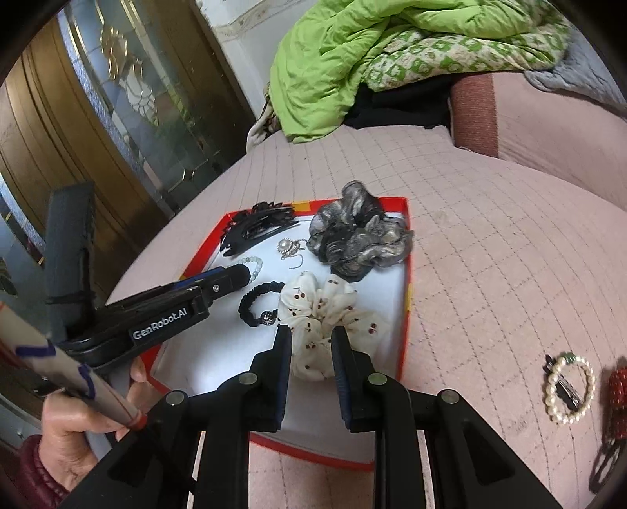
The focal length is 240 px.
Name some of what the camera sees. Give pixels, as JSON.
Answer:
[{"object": "pearl bracelet", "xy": [570, 388]}]

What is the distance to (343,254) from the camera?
19.4cm

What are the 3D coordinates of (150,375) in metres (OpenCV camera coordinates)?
(-0.188, 0.124, 0.219)

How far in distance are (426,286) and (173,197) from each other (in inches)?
36.46

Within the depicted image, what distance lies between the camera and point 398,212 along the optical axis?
10.50 inches

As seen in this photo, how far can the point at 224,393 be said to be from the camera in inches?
2.69

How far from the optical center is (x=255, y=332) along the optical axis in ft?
0.728

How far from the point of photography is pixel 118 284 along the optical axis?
0.447m

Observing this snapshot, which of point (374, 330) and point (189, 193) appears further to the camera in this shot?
point (189, 193)

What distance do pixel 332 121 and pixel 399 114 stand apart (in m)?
0.157

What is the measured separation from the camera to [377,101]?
1.433ft

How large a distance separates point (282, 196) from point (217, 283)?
268mm

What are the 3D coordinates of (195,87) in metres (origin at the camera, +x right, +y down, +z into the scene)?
(-0.458, -0.738, 0.678)

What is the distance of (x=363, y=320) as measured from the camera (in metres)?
0.167

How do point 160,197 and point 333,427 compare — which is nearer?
point 333,427

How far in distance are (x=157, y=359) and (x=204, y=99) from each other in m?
0.980

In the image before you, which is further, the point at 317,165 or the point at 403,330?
the point at 317,165

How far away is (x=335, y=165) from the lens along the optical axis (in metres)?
0.407
